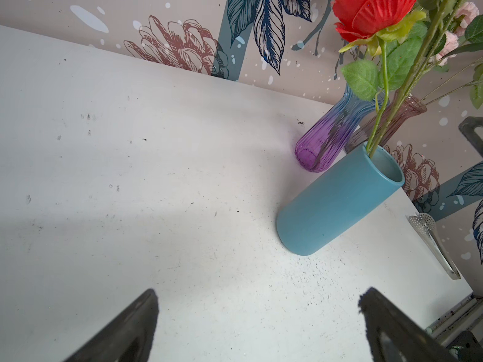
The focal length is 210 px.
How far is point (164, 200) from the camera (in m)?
0.348
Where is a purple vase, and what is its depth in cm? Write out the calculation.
Pixel: (319, 147)
Endpoints: (319, 119), (347, 141)
Apparent span = sqrt((347 - 319)^2 + (141 - 119)^2) = 36 px
Actual span: about 7.9 cm
Distance = focal length * actual span / apparent span = 210 * 7.9 / 36 = 46.1 cm
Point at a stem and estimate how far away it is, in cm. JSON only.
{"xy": [382, 42], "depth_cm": 22.0}
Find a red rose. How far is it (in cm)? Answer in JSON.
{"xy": [364, 17], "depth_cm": 21.2}
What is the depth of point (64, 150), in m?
0.326
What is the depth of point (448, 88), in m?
0.652
